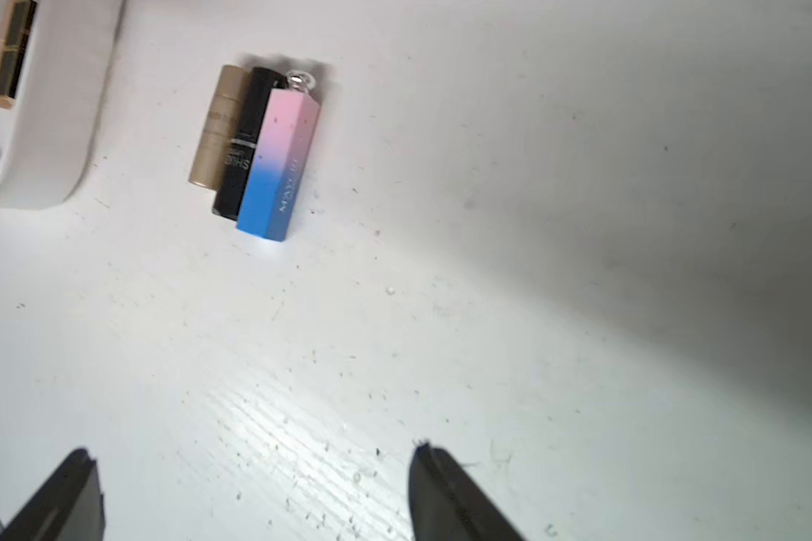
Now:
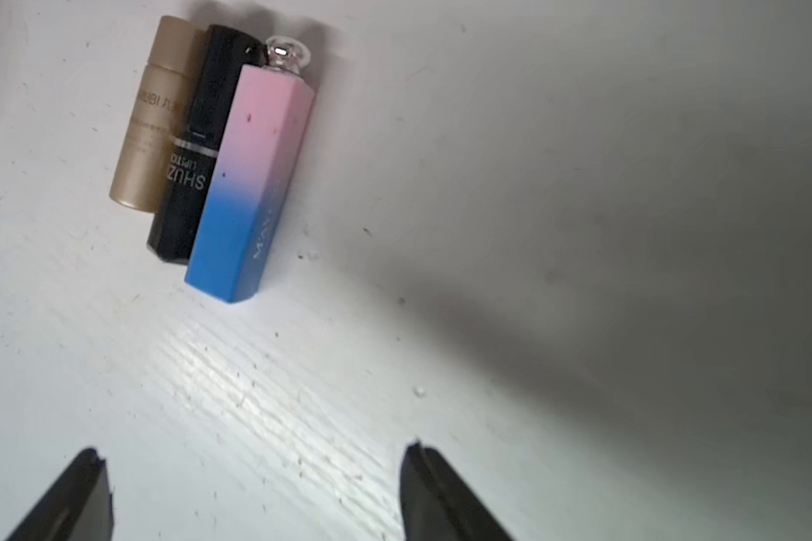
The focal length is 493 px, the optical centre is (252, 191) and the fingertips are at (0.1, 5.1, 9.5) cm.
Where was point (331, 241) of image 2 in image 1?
[332, 200]
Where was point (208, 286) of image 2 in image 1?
[250, 230]
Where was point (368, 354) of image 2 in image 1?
[357, 271]
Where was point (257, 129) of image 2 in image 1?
[280, 127]
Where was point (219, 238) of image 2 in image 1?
[258, 197]
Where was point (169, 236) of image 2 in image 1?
[226, 200]
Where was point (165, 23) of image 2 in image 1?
[225, 69]
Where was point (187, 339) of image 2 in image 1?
[238, 276]
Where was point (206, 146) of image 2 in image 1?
[250, 141]
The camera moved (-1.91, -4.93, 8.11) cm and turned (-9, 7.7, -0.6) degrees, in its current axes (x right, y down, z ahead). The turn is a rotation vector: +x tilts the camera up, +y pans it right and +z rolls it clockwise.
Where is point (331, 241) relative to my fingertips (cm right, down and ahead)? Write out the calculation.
Same point in image 1: (332, 200)
Lens distortion: small
Without the rotation = (332, 200) rotated by (9, -7.7, 0.6) degrees = (266, 123)
Parallax in y = 123 - 241 = -118 px
Pixels from centre = 123 - 191 = -68 px
Depth = (focal length · move down - pixels from centre · move ahead) / parallax = (493 · (-4.93) - (-68) · 8.11) / (-118) = (-2430.49 - (-551.48)) / (-118) = -1879.01 / (-118) = 15.9 cm
Right of the camera = (x - centre x) · depth / focal length = (331 - 252) · 15.9 / 493 = 2.5 cm
Down from the camera = (y - centre y) · depth / focal length = (241 - 191) · 15.9 / 493 = 1.6 cm
Offset = (right, down, depth) - fingertips = (2.5, 1.6, 15.9) - (0.1, 5.1, 9.5) = (2.4, -3.5, 6.4) cm
Between the fingers? no
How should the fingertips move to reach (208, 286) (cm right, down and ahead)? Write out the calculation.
Same point in image 1: (250, 230)
Lens distortion: small
Without the rotation = (250, 230) rotated by (9, -7.7, 0.6) degrees = (183, 152)
Parallax in y = 152 - 286 = -134 px
Pixels from centre = 152 - 191 = -39 px
Depth = (focal length · move down - pixels from centre · move ahead) / parallax = (493 · (-4.93) - (-39) · 8.11) / (-134) = (-2430.49 - (-316.29)) / (-134) = -2114.2 / (-134) = 15.8 cm
Right of the camera ≈ -1.4 cm
Down from the camera ≈ 2.8 cm
Offset = (right, down, depth) - fingertips = (-1.4, 2.8, 15.8) - (0.1, 5.1, 9.5) = (-1.5, -2.3, 6.3) cm
Between the fingers? no
